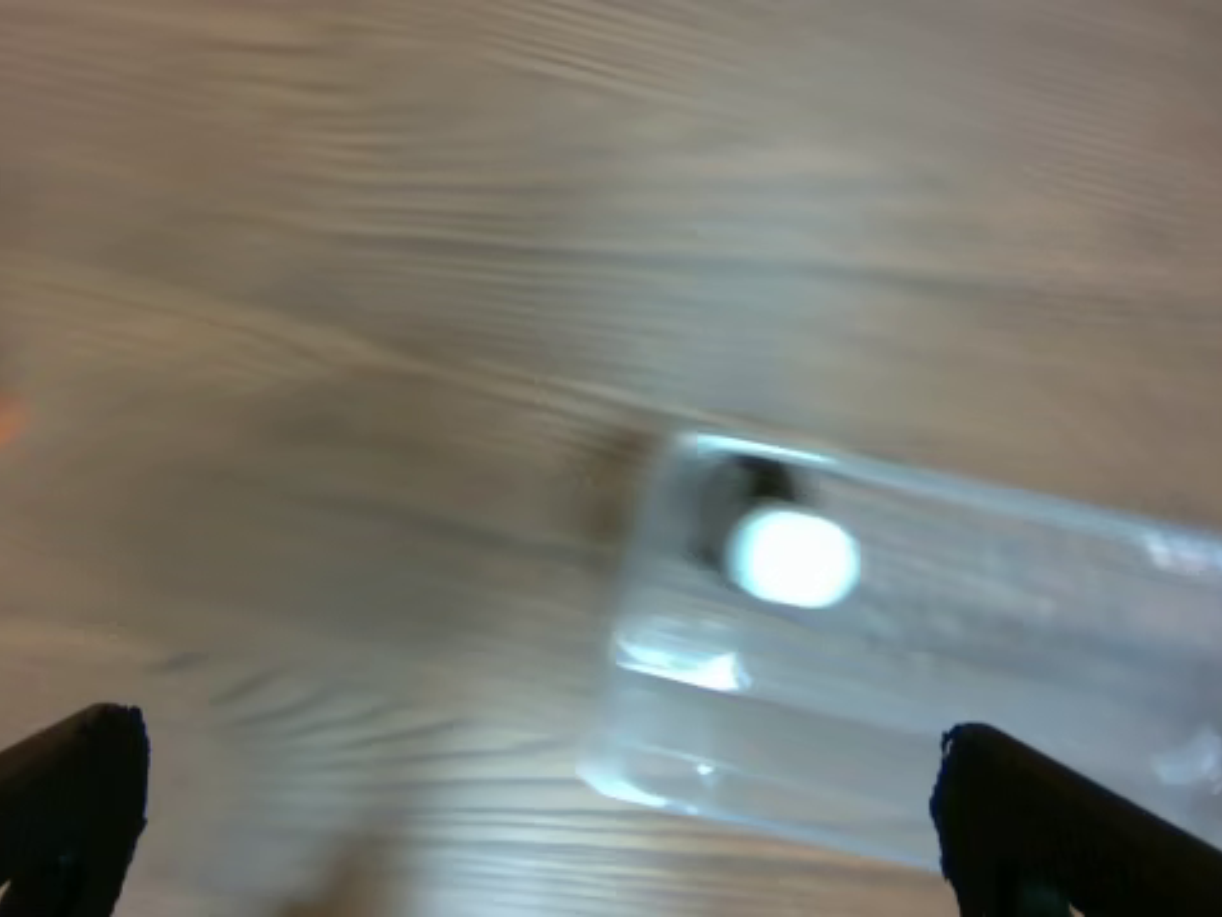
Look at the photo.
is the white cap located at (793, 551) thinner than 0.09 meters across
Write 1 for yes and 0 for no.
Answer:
1
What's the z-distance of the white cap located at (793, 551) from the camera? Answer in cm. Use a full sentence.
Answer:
The estimated depth of the white cap located at (793, 551) from the camera is 25.3 centimeters.
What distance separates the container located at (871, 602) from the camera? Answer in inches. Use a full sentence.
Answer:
Along the camera's viewing axis, the container located at (871, 602) is 14.6 inches out.
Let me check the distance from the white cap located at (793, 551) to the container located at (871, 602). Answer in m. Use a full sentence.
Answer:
Between the white cap located at (793, 551) and the container located at (871, 602), the distance is 0.144 meters.
